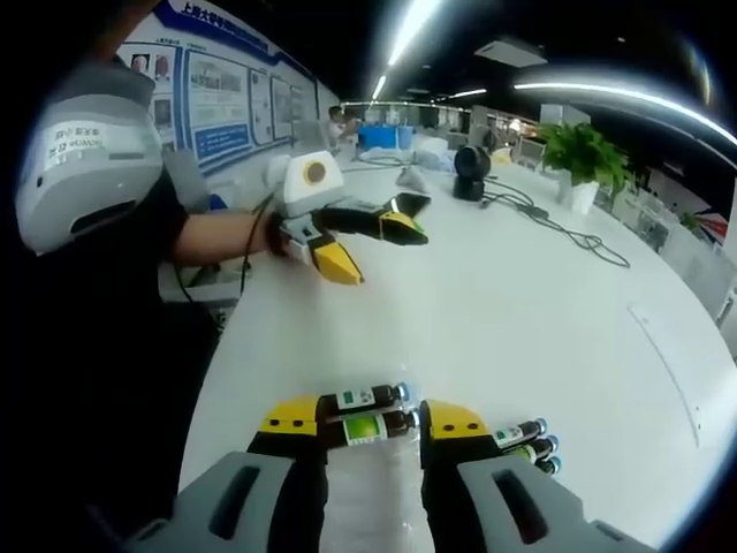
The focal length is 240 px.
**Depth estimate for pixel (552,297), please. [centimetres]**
I'd say 27.3 cm.

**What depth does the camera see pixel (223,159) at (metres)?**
Its depth is about 1.749 m.

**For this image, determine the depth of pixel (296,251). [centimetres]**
I'd say 22.6 cm.

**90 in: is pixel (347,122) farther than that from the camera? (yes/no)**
yes

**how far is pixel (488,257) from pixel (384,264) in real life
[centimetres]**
My estimate is 16.4 cm.

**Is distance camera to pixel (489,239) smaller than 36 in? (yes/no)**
yes

